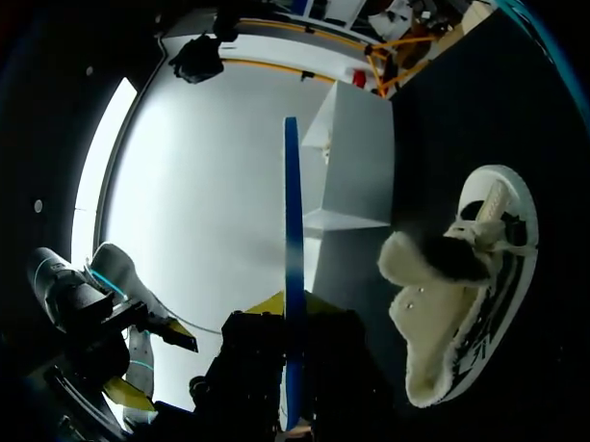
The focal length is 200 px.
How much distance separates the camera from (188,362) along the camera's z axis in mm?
1352

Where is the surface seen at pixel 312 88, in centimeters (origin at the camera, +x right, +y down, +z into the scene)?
(16.7, -129.0, 167.4)

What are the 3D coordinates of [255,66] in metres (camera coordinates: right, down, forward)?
(-0.395, -1.537, 1.582)

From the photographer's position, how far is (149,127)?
136.4 cm

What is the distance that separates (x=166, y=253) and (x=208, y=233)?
410 millimetres

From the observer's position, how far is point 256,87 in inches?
62.05

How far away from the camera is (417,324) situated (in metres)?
0.14

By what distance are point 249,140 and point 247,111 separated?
29.2 cm

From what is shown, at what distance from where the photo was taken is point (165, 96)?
1.39 m

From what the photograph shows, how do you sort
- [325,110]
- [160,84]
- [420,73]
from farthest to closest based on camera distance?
1. [160,84]
2. [325,110]
3. [420,73]

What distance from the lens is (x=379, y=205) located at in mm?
347

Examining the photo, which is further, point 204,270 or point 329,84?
point 329,84

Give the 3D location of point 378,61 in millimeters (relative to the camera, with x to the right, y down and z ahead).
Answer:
(843, -1611, 1452)

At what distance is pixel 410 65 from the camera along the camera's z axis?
115.5cm

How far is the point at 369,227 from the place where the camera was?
1.401 feet

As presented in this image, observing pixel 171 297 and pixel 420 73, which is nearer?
pixel 420 73

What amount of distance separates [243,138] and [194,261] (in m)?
1.07

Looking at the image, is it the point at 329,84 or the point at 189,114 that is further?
the point at 329,84

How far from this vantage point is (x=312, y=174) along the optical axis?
0.68 metres

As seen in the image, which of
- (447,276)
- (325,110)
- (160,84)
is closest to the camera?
(447,276)

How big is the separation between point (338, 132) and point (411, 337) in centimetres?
33.3

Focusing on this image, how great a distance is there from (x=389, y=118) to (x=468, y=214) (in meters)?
0.32

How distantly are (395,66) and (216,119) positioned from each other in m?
1.75
